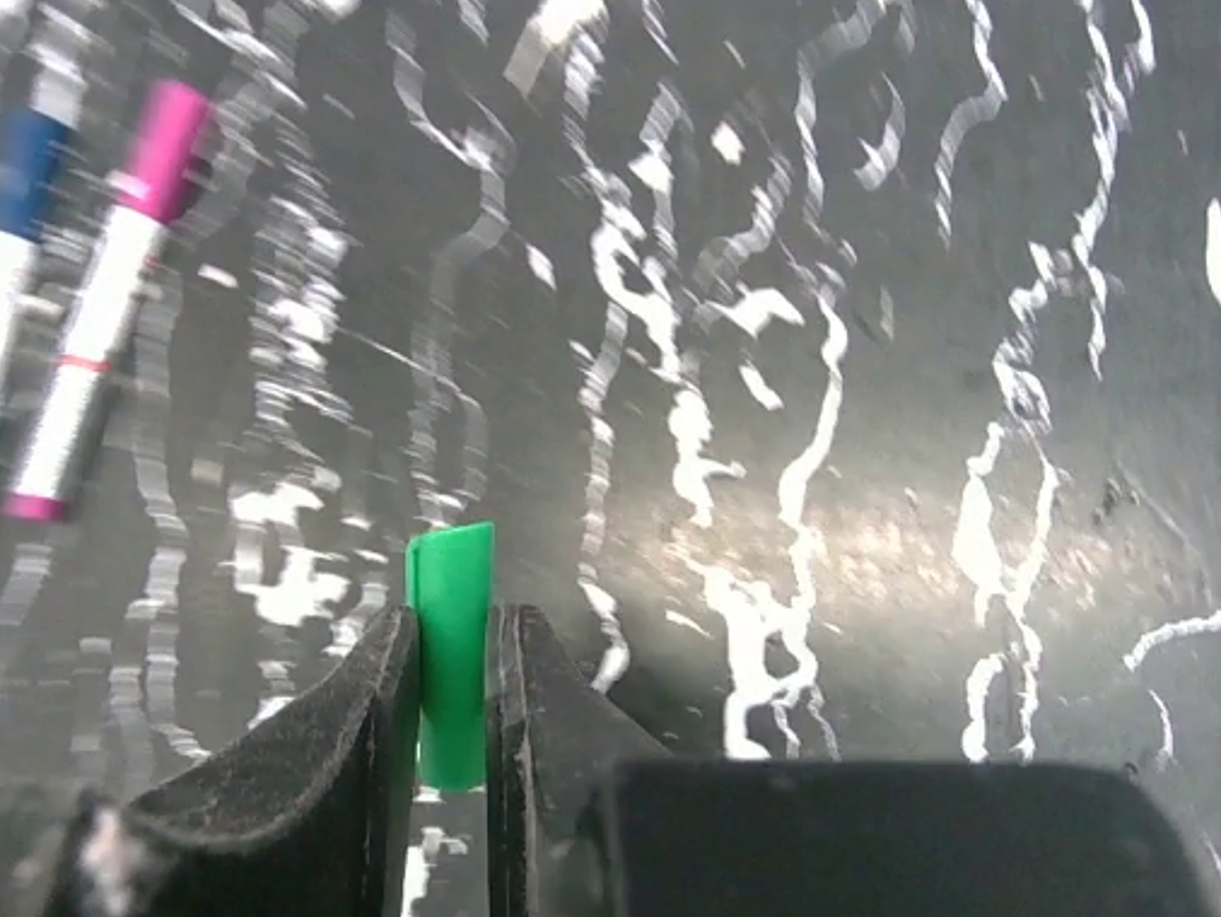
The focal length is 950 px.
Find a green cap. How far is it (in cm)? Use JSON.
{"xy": [452, 582], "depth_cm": 14.3}
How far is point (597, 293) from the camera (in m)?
0.257
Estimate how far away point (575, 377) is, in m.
0.256
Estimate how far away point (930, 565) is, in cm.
22.7
